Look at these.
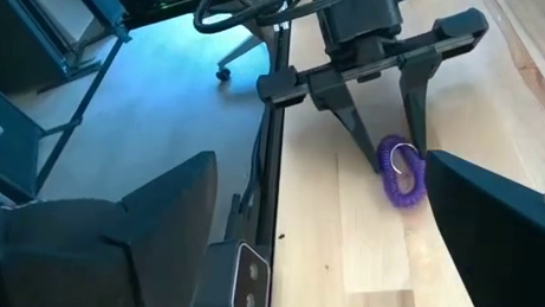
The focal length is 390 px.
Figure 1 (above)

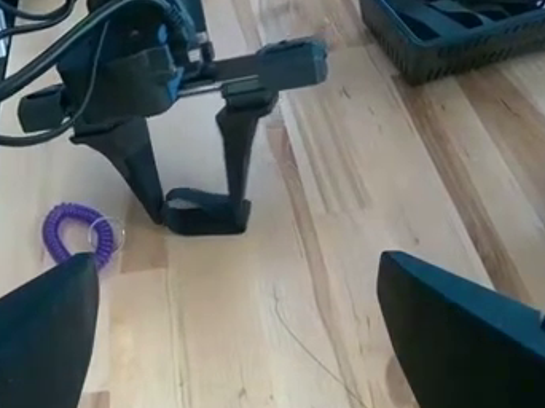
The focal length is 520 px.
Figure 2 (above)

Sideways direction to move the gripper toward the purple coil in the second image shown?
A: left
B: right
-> A: left
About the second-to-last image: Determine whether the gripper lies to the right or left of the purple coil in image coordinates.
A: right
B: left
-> B: left
